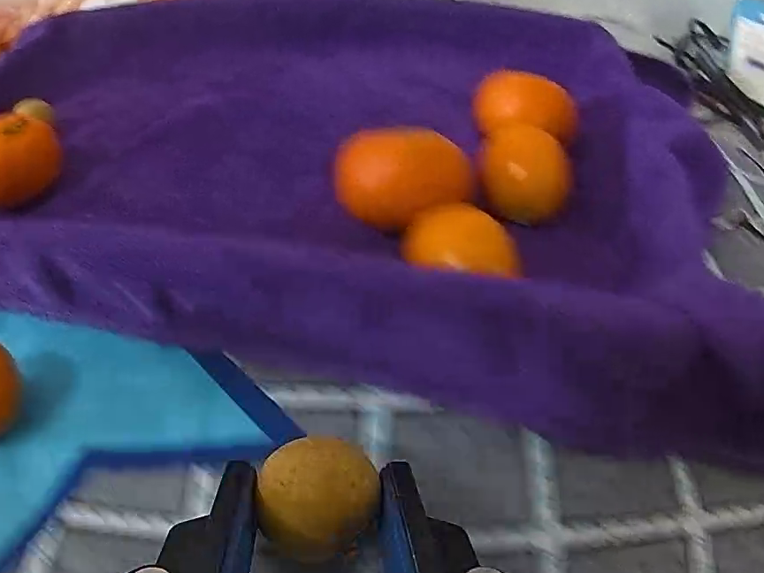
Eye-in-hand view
How far is the purple towel from me, looking through this camera? Reply in plain English. Answer: The range from the camera to the purple towel is 25.3cm.
How far back from the lens is the yellow-green fruit @ (318, 489)? Reply in plain English. Answer: Looking through the camera, the yellow-green fruit @ (318, 489) is about 10.4cm away.
Edge to edge, how wide is the yellow-green fruit @ (318, 489)? Reply in plain English. Answer: The yellow-green fruit @ (318, 489) has a width of 2.4cm.
